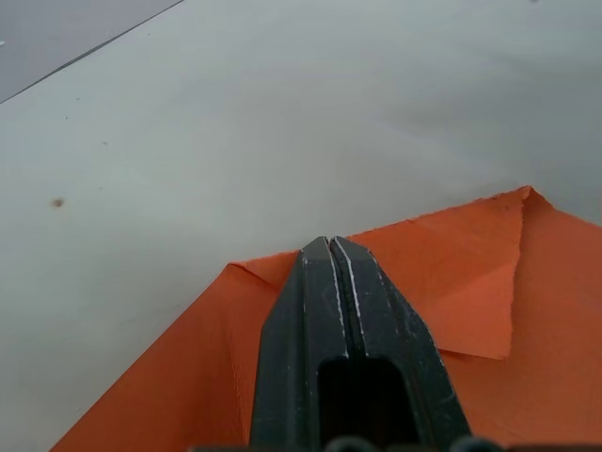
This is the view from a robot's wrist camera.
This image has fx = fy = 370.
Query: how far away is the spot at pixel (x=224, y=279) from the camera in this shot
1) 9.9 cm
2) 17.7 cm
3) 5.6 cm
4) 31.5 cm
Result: 1
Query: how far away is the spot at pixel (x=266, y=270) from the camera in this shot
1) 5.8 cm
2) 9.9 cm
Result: 2
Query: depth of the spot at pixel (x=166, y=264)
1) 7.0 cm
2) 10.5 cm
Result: 2
